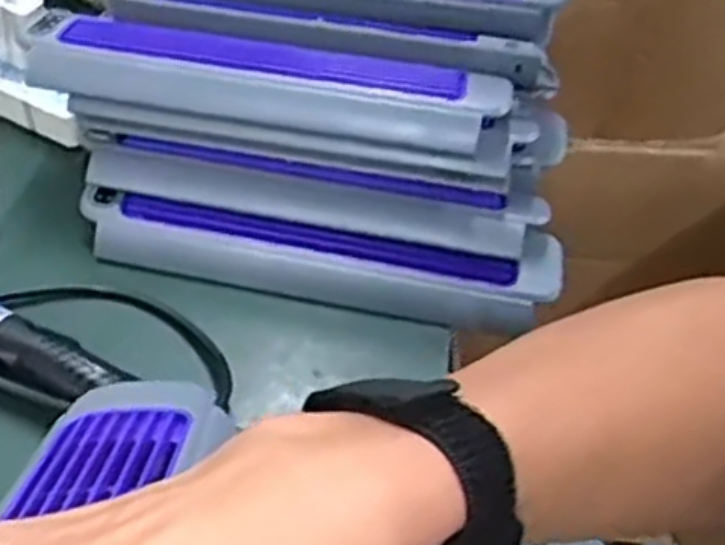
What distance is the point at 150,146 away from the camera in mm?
609

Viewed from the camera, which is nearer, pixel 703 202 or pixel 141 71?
pixel 141 71

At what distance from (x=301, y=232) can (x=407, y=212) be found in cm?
6.7

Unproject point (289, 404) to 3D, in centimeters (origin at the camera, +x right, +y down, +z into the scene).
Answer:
(-4.2, 7.6, 57.0)

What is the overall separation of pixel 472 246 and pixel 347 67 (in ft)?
0.445

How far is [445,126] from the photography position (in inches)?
22.78

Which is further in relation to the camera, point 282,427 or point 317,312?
point 317,312

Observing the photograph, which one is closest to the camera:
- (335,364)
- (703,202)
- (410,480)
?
(410,480)

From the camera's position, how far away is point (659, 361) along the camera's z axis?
33.1 centimetres

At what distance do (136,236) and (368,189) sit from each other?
150mm

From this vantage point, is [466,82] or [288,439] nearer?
[288,439]

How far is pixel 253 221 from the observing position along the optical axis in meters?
0.616

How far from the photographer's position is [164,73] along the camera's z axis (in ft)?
1.914

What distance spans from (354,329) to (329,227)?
6.5 centimetres

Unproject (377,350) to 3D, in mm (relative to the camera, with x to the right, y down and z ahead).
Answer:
(8, 47, 603)

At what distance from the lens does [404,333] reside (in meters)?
0.618

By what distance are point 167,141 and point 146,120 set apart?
0.062 feet

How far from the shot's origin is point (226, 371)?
58.0 cm

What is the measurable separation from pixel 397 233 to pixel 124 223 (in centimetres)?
17.3

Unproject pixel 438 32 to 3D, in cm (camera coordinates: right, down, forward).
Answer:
(4.8, -15.1, 62.0)

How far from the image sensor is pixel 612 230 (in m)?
1.205

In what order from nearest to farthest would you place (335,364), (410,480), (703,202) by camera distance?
(410,480) → (335,364) → (703,202)

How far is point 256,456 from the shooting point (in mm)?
242
